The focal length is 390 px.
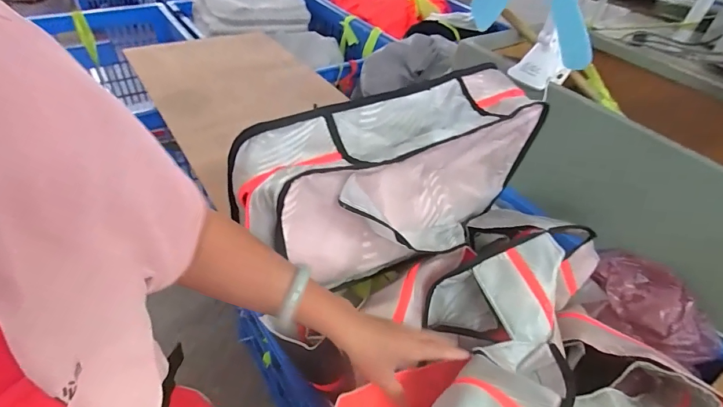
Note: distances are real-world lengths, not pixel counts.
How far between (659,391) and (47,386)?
0.79 metres

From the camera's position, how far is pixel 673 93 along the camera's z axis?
3.021 ft

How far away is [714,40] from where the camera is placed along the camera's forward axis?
102.9 cm

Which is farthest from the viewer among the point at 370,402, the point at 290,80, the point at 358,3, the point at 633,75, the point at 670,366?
the point at 358,3

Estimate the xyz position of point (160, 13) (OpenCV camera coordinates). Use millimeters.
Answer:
(-743, -702, 1443)

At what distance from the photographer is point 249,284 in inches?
15.14

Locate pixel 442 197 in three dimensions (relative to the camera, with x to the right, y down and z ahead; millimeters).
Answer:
(131, -9, 635)

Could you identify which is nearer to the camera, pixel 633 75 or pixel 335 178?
pixel 335 178

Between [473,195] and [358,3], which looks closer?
[473,195]

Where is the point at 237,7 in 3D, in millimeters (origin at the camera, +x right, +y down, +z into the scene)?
(-462, -732, 1459)

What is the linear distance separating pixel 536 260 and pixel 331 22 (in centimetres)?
135.2

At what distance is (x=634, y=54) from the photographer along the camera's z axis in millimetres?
980

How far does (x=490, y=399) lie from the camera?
384 mm

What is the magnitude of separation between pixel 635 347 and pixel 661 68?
2.332 ft

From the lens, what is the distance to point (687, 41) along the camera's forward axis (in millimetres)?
1003

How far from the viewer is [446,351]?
1.506ft

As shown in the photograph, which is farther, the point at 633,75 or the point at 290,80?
the point at 290,80

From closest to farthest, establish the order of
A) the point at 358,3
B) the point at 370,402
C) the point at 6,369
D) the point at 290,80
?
the point at 6,369 < the point at 370,402 < the point at 290,80 < the point at 358,3

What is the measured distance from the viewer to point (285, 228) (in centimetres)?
42.7

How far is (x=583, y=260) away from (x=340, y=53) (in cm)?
115.3

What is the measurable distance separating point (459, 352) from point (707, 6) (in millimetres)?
1245

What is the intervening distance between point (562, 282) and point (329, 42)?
121.4cm

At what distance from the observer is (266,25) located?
1.43m
